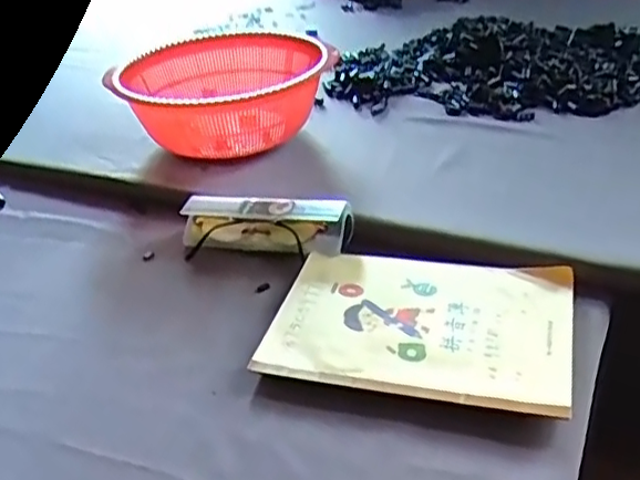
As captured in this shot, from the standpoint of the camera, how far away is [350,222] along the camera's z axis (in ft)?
1.933

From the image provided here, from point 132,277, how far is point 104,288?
2.5 cm

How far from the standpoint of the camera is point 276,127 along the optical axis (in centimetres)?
75.9

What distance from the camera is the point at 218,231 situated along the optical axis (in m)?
0.631

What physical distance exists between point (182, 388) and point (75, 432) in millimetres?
74

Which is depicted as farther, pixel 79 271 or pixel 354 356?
pixel 79 271

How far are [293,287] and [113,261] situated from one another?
0.184 m

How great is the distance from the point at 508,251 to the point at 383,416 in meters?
0.198

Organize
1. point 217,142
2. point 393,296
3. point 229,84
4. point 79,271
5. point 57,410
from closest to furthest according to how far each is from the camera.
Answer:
1. point 57,410
2. point 393,296
3. point 79,271
4. point 217,142
5. point 229,84

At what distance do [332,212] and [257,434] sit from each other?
0.703ft

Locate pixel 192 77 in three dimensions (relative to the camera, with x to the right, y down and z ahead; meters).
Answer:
(-0.163, -0.206, 0.866)

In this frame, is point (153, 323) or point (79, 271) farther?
point (79, 271)

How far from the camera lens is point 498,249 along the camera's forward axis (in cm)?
56.2

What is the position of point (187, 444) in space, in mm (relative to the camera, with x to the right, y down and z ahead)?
(-84, 129, 431)

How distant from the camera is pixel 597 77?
844 mm

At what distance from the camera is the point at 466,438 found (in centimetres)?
41.3

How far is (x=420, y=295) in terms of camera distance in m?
0.520

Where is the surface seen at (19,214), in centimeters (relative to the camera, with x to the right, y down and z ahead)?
(-31.5, -2.7, 71.5)

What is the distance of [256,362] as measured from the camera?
1.547ft

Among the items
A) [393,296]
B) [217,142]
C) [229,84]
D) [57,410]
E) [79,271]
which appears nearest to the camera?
[57,410]

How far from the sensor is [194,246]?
62.6 cm

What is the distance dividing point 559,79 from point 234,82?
403 mm

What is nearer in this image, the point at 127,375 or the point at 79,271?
the point at 127,375
